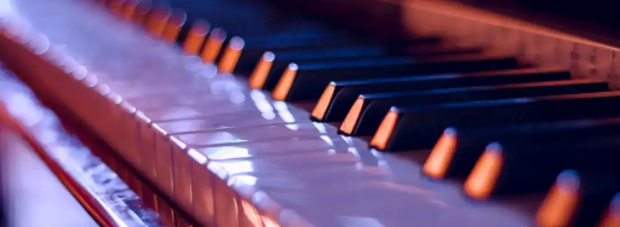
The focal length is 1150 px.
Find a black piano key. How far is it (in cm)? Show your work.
Location: (465, 95)
Edge pixels: (354, 110), (603, 82)
Size in pixels = √((603 - 354)² + (110 - 82)²) = 251 px
Physical size ≈ 7.5 cm
Distance from the camera = focal length · physical size / size in pixels = 1150 · 7.5 / 251 = 34.4 cm
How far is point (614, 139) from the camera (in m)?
0.29
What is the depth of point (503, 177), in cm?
27.6
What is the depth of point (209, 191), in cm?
30.4
